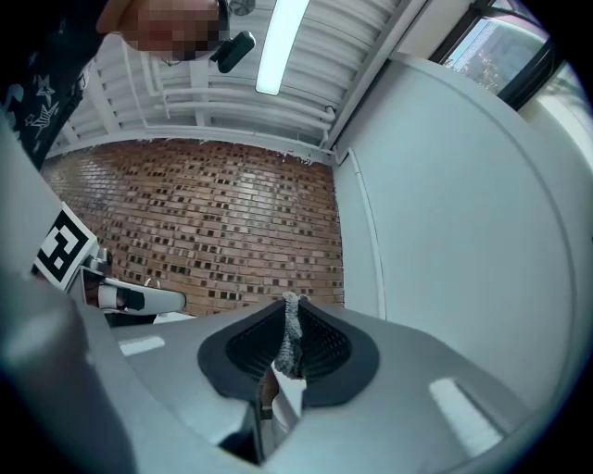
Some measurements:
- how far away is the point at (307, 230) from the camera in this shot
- 45.0 inches
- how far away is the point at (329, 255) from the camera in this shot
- 44.2 inches
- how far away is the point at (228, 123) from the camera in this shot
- 54.2 inches
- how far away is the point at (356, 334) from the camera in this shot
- 2.1 inches
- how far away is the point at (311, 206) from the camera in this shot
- 48.9 inches
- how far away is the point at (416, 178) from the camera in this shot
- 22.2 inches
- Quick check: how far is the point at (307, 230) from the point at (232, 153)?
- 41.8 inches
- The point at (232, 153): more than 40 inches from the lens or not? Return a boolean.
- true
